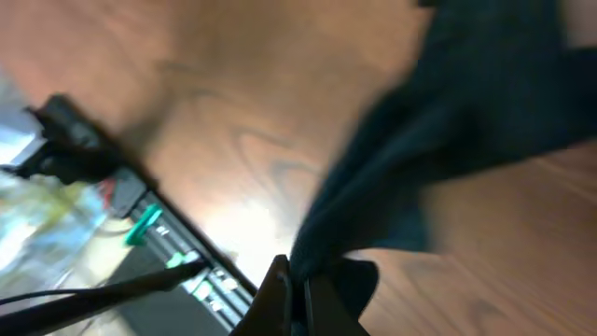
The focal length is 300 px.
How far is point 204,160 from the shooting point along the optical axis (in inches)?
20.03

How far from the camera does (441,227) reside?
16.27 inches

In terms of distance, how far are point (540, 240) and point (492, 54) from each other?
10.30 inches

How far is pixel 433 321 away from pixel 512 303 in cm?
10.0

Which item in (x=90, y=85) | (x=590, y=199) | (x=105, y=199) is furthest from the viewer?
(x=90, y=85)

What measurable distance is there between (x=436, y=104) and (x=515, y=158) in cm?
12.7

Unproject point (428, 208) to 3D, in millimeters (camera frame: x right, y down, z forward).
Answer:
(185, 58, 421)

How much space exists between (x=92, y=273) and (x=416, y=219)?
0.532 meters

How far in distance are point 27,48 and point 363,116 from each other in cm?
72.6

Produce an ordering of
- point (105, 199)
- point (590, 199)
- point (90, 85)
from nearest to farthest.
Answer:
point (590, 199) < point (105, 199) < point (90, 85)

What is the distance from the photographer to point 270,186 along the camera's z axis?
1.562 ft

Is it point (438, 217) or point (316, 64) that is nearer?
point (438, 217)

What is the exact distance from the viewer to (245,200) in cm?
48.2

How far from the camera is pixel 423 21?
0.464m

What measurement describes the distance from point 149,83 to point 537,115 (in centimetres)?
62.4

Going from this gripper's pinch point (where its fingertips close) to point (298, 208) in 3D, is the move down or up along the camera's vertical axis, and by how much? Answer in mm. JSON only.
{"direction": "down", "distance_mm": 29}

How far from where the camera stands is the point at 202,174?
0.505 m

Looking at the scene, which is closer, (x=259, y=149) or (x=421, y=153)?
(x=421, y=153)

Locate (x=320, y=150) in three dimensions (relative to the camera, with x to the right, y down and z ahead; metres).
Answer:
(0.038, -0.025, 0.467)

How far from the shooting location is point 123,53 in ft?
1.918

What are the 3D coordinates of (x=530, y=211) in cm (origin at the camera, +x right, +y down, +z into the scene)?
(30.8, 5.9, 39.3)

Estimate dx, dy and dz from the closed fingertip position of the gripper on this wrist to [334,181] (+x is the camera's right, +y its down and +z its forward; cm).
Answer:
(5.8, -1.3, 36.0)

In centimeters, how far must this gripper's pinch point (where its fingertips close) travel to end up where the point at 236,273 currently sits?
40.4

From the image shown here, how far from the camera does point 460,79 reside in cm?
43.7

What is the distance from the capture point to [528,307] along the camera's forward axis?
1.237 feet

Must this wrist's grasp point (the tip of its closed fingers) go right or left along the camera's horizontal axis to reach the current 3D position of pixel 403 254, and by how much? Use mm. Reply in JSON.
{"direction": "right", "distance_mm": 150}

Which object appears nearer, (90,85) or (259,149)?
(259,149)
